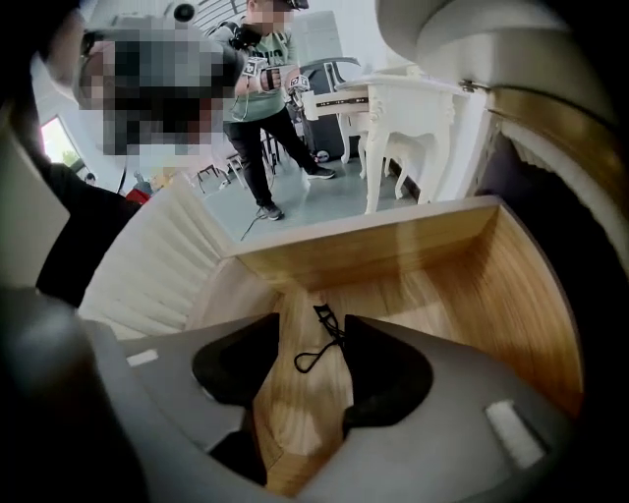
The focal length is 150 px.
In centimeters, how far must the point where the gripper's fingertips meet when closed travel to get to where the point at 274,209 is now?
108.7

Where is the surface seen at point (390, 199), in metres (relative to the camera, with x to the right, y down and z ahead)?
(0.540, -0.345, 0.971)

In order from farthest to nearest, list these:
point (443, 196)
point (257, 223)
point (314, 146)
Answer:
point (314, 146) > point (257, 223) > point (443, 196)

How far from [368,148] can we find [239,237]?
1.043 metres

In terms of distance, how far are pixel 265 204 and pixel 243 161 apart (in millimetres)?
360

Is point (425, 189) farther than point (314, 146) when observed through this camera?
No

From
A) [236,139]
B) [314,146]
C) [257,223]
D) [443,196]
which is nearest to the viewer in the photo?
[443,196]

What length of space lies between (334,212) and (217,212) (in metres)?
1.257

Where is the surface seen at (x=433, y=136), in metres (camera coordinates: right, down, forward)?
(0.529, -0.499, 0.460)

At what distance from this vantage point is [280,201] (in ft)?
4.029

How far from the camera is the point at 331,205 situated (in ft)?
3.482

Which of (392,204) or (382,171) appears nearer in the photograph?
(392,204)

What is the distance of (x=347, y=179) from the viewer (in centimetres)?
122.7

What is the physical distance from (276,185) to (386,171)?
3.430ft

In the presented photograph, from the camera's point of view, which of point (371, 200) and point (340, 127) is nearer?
point (371, 200)

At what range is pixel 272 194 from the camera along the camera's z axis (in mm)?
1339

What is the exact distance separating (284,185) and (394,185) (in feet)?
3.279

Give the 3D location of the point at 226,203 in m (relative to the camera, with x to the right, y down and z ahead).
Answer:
(-0.981, -0.490, 1.472)

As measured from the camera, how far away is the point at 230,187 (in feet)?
5.628

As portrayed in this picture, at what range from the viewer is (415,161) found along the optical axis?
2.602 feet

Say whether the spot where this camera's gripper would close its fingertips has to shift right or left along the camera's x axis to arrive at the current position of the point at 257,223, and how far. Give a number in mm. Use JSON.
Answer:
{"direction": "left", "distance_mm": 448}

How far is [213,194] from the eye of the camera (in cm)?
174.6

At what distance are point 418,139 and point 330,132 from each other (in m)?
1.039

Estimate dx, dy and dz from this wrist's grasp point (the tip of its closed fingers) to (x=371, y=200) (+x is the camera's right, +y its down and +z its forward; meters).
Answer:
(0.314, -0.308, 0.648)

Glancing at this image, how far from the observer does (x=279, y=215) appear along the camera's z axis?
108.9 centimetres

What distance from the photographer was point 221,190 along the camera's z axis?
1.746 meters
